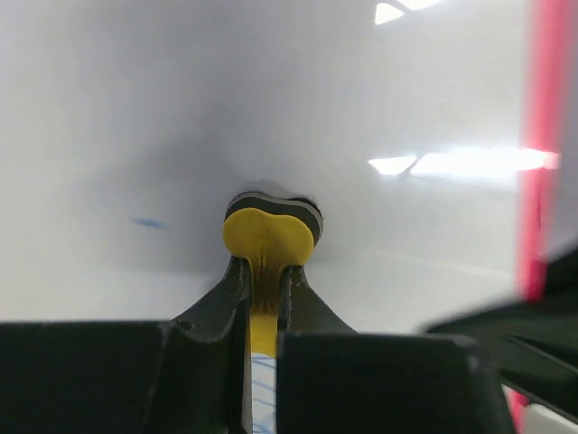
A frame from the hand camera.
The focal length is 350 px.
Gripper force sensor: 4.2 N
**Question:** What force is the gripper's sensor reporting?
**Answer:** 4.2 N

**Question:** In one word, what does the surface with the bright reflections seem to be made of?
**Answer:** Plastic

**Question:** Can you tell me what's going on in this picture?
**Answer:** Two dark gripper fingers are closed around or poised at a small yellow and dark object above a shiny, pale surface.

**Question:** Along the camera's optical axis, how much farther is pixel (63, 250) than the yellow bone-shaped eraser located at (268, 240)? [m] Answer in a sentence.
**Answer:** Pixel (63, 250) sits deeper in the scene than the yellow bone-shaped eraser located at (268, 240), by 0.042 m.

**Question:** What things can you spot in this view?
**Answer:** Dark gripper fingers, a yellow and dark object, a glossy pale surface with a blue mark, a pinkish-red strip, and some blue lines.

